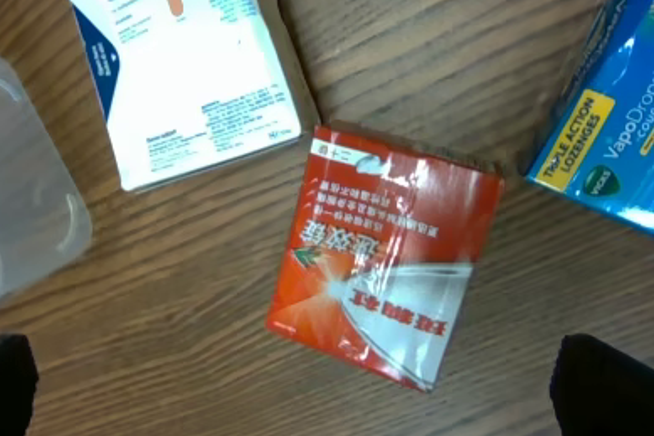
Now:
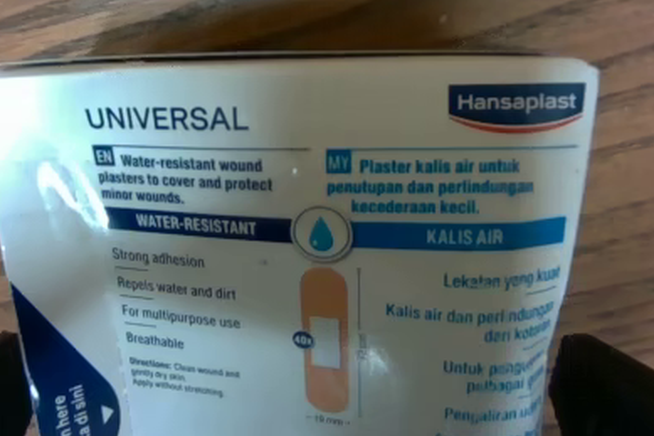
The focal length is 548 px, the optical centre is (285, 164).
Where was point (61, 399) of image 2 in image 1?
[94, 47]
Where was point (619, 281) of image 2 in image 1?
out of view
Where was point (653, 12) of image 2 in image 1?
out of view
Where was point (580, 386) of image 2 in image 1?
on the gripper
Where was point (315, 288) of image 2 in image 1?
out of view
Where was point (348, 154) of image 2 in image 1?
out of view
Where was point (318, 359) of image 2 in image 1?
out of view
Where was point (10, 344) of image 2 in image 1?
on the gripper
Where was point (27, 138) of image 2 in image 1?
out of view
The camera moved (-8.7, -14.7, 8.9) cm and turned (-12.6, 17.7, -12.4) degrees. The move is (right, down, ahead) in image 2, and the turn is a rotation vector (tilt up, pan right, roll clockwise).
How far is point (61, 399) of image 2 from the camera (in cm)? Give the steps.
Match in image 1: (94, 47)
Lens distortion: small
Corrected for the turn = (94, 47) rotated by (12.6, -17.7, 12.4) degrees = (-101, -196)
Shift in y = -196 - 399 = -595 px
Pixels from centre = -196 - 164 = -360 px
Depth = (focal length * move down - pixels from centre * move ahead) / shift = (548 * (-14.7) - (-360) * 8.9) / (-595) = (-8055.6 - (-3204)) / (-595) = -4851.6 / (-595) = 8.2 cm
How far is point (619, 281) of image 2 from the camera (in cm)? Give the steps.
Match in image 1: out of view, so can't triangulate
Estimated depth ~ 11.4 cm
